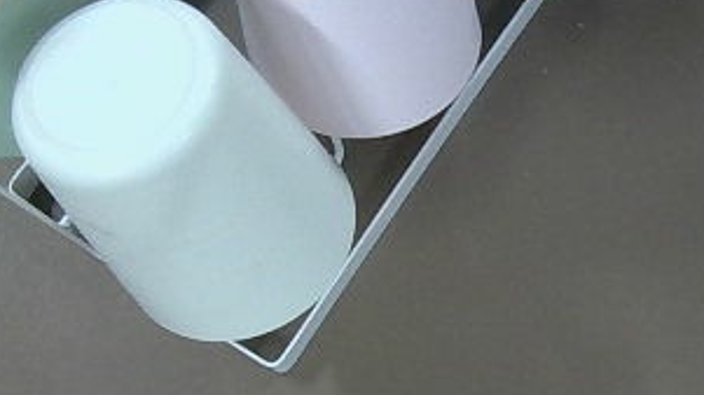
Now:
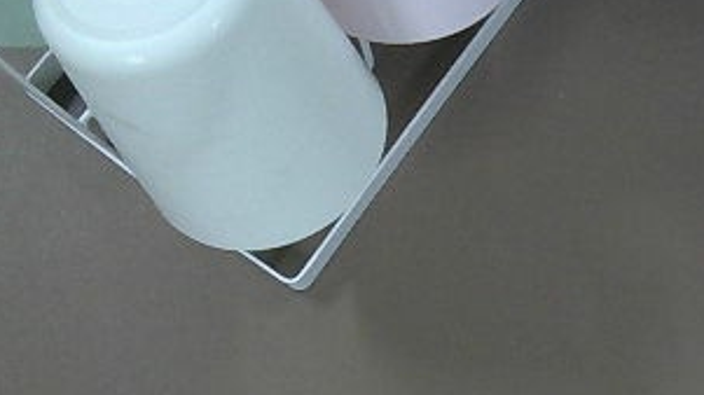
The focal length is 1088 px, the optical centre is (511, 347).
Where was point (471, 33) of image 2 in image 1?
[433, 123]
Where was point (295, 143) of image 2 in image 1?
[267, 240]
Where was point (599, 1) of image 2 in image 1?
[558, 83]
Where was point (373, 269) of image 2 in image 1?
[351, 350]
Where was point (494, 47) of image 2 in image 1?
[457, 133]
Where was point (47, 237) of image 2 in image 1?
[35, 333]
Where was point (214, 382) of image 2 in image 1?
out of view
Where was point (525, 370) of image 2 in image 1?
out of view
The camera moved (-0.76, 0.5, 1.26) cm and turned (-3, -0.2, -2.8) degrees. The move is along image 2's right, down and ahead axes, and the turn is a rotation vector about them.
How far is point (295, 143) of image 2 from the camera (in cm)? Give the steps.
Match in image 1: (267, 240)
Lens distortion: small
Without the rotation = (267, 240) rotated by (3, 0.2, 2.8) degrees = (276, 170)
Disparity in y = 170 - 143 = 27 px
Pixels from centre = 170 - 347 = -177 px
Depth = (focal length × move down - pixels from centre × move ahead) / disparity = (1088 × 0.5 - (-177) × 1.26) / 27 = (544 - (-223.02)) / 27 = 767.02 / 27 = 28.4 cm
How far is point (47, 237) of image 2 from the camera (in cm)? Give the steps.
Match in image 1: (35, 333)
Lens distortion: small
Without the rotation = (35, 333) rotated by (3, 0.2, 2.8) degrees = (41, 253)
Disparity in y = 253 - 237 = 16 px
Pixels from centre = 253 - 347 = -94 px
Depth = (focal length × move down - pixels from centre × move ahead) / disparity = (1088 × 0.5 - (-94) × 1.26) / 16 = (544 - (-118.44)) / 16 = 662.44 / 16 = 41.4 cm
